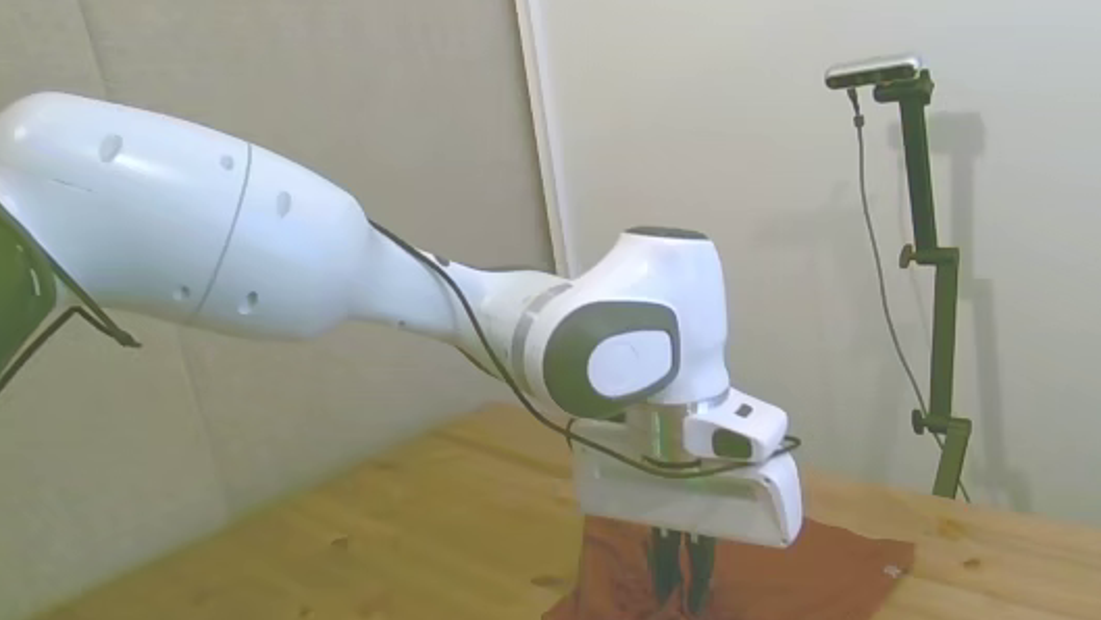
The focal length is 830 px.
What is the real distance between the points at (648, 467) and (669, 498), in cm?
3.1
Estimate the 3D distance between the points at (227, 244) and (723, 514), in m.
0.422
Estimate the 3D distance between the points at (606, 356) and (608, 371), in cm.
1.1
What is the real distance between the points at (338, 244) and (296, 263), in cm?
2.7
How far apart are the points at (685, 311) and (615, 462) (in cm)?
16.5
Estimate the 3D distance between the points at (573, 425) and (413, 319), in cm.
18.7
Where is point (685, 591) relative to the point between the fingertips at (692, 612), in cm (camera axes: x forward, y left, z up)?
-0.8, 0.6, 2.1
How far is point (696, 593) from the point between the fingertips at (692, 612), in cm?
3.2
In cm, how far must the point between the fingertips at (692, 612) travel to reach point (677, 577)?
4.3
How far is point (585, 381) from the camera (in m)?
0.567
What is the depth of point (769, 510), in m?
0.646
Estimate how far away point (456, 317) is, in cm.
64.1
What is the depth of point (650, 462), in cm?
67.3
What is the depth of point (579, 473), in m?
0.721
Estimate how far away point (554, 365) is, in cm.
56.4
